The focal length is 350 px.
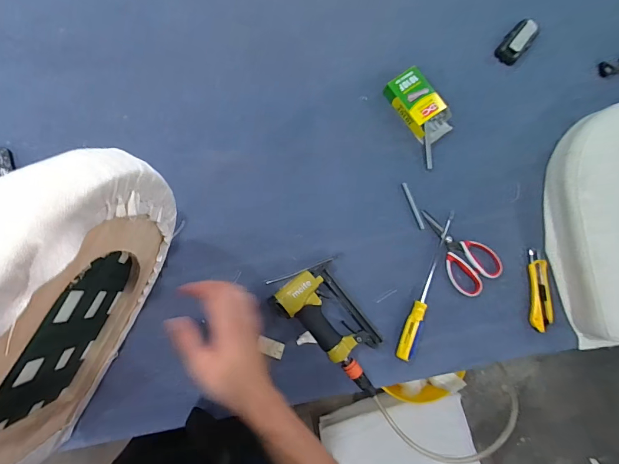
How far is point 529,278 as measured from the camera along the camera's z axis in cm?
78.2

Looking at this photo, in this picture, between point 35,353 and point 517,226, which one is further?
point 517,226

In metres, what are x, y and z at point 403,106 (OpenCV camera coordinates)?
(0.192, -0.261, 0.750)

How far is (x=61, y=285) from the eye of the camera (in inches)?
12.05

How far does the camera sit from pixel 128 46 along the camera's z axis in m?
0.71

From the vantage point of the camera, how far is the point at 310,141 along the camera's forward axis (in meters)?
0.75

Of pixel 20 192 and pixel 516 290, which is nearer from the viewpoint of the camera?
pixel 20 192

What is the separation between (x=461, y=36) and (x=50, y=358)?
1.03 meters

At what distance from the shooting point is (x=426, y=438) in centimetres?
137.7

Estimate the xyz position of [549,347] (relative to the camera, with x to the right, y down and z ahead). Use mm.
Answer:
(499, 243, 788)

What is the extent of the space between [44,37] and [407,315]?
94.7 centimetres

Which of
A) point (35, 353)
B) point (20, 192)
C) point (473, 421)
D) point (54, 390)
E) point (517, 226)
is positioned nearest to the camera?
point (20, 192)

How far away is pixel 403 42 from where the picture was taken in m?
0.84

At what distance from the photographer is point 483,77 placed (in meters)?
0.83

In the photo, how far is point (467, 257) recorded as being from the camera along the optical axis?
74.2 centimetres

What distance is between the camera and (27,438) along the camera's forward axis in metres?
0.41

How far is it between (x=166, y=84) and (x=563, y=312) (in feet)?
3.17

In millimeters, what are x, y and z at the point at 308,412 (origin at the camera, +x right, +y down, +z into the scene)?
(-10, 760, 1473)

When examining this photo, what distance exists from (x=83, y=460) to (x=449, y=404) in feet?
4.83

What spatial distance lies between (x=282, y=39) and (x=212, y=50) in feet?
0.52

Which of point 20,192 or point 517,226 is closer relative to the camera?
point 20,192

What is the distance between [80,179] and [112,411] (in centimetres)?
52.7

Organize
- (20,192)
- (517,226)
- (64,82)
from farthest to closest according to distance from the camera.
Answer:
(517,226) → (64,82) → (20,192)
